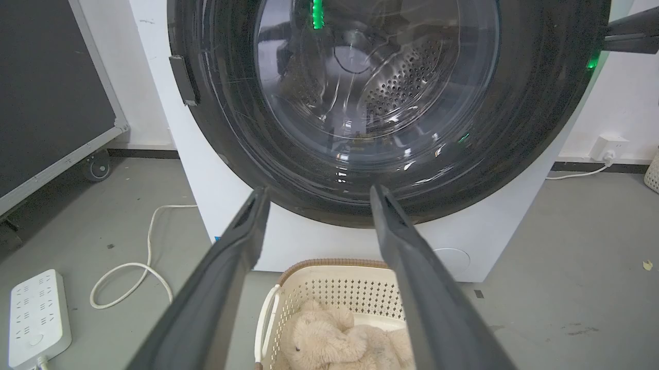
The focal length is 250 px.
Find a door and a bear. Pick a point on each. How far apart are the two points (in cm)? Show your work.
Door: at (540, 128), depth: about 30.3 cm
Bear: at (330, 338), depth: about 37.7 cm
Difference across the image: about 40.2 cm
Depth difference = 37.7 - 30.3 = 7.4 cm
Straight-line distance = sqrt(difference across the image^2 + depth difference^2) = sqrt(40.2^2 + 7.4^2) = 40.9 cm
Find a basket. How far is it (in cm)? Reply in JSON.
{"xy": [334, 262], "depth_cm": 46.7}
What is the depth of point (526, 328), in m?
0.51
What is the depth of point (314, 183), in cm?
39.6
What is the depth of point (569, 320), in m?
0.52
